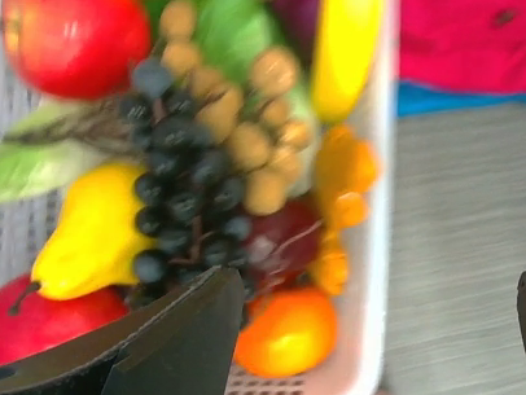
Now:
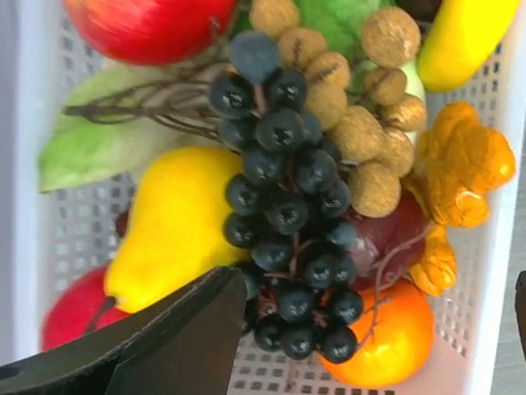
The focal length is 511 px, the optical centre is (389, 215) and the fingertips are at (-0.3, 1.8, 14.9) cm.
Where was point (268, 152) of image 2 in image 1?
[165, 152]
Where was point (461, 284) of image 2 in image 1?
[353, 278]
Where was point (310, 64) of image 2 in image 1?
[208, 92]
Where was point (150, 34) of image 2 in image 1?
[75, 73]
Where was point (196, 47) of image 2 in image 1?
[116, 85]
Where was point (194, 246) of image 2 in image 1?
[112, 239]
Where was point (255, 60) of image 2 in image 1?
[153, 79]
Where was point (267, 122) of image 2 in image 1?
[163, 127]
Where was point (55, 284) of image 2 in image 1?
out of view
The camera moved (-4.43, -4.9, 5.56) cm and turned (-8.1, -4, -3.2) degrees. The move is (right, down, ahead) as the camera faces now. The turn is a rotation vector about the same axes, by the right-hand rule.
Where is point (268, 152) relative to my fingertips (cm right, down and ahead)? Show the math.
Same point in image 1: (165, 152)
Lens distortion: small
Without the rotation = (165, 152) rotated by (8.1, 4, 3.2) degrees = (206, 68)
Parallax in y = 68 − 152 = -84 px
Pixels from centre = 68 − 215 = -147 px
Depth = (focal length × move down − pixels from centre × move ahead) / parallax = (511 × (-4.9) − (-147) × 5.56) / (-84) = (-2503.9 − (-817.32)) / (-84) = -1686.58 / (-84) = 20.1 cm
Right of the camera = (x − centre x) × depth / focal length = (268 − 389) × 20.1 / 511 = -4.8 cm
Down from the camera = (y − centre y) × depth / focal length = (152 − 215) × 20.1 / 511 = -2.5 cm
Offset = (right, down, depth) − fingertips = (-4.8, -2.5, 20.1) − (-0.3, 1.8, 14.9) = (-4.5, -4.3, 5.2) cm
Is that point where the fingertips would close? no
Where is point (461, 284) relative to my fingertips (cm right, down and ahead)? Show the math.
Same point in image 1: (353, 278)
Lens distortion: small
Without the rotation = (353, 278) rotated by (8.1, 4, 3.2) degrees = (387, 204)
Parallax in y = 204 − 284 = -80 px
Pixels from centre = 204 − 215 = -11 px
Depth = (focal length × move down − pixels from centre × move ahead) / parallax = (511 × (-4.9) − (-11) × 5.56) / (-80) = (-2503.9 − (-61.16)) / (-80) = -2442.74 / (-80) = 30.5 cm
Right of the camera = (x − centre x) × depth / focal length = (461 − 389) × 30.5 / 511 = 4.3 cm
Down from the camera = (y − centre y) × depth / focal length = (284 − 215) × 30.5 / 511 = 4.1 cm
Offset = (right, down, depth) − fingertips = (4.3, 4.1, 30.5) − (-0.3, 1.8, 14.9) = (4.6, 2.3, 15.6) cm
Is that point where the fingertips would close? no
